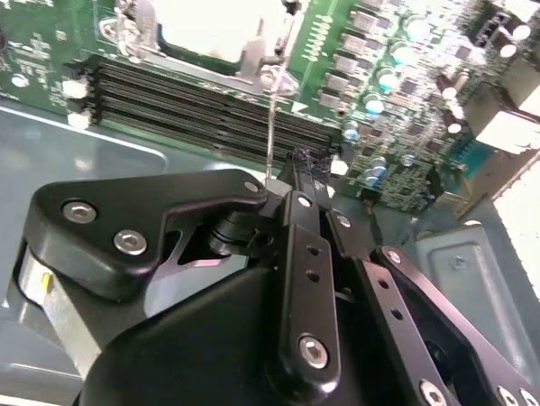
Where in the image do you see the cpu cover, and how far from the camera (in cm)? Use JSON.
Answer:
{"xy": [254, 69], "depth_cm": 17.7}

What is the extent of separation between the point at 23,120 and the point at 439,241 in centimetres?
24.5

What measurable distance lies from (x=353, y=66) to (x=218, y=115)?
0.079 meters

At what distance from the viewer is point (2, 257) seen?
0.505ft

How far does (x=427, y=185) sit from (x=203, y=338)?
7.60 inches

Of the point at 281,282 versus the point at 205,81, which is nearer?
the point at 281,282

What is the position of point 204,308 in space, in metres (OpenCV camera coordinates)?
(-0.013, 0.021, 0.070)

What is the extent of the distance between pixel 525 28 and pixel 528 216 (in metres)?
0.081

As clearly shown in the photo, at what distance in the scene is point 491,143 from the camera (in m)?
0.166

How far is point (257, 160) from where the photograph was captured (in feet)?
0.738

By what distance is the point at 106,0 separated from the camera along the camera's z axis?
16.7 cm

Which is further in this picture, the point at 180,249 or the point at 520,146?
the point at 520,146

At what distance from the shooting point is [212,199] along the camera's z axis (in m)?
0.098

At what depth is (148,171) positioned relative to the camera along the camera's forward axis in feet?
0.690

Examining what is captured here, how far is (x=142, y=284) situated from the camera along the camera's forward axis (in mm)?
72

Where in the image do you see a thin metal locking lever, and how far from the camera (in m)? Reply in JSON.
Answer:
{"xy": [270, 120], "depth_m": 0.200}

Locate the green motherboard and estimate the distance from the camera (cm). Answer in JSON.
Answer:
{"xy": [40, 58], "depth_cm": 19.2}

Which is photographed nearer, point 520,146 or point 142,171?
point 520,146

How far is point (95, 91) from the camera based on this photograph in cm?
19.1

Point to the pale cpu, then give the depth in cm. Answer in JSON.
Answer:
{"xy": [212, 17], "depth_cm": 16.0}

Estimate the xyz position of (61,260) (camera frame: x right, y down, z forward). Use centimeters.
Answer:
(-4.0, 1.1, 6.9)
